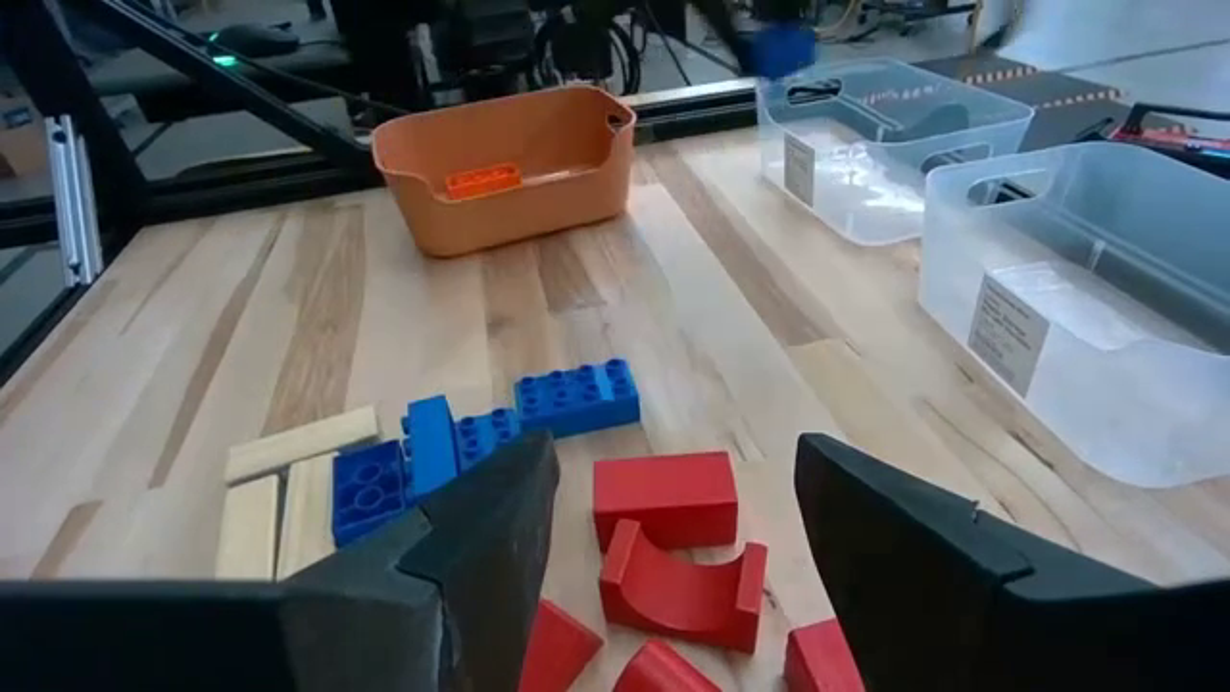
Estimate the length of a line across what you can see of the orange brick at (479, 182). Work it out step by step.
Real span: about 6.6 cm
Edges: (447, 188), (520, 175)
Apparent span = sqrt((520 - 447)^2 + (188 - 175)^2) = 74 px
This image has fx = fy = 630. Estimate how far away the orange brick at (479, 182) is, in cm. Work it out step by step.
Distance = focal length * real span / apparent span = 630 * 6.6 / 74 = 56.2 cm
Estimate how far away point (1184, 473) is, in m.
0.275
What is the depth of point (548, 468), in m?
0.098
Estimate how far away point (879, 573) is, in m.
0.080
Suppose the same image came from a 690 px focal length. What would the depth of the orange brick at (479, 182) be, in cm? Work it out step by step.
Distance = focal length * real span / apparent span = 690 * 6.6 / 74 = 61.5 cm
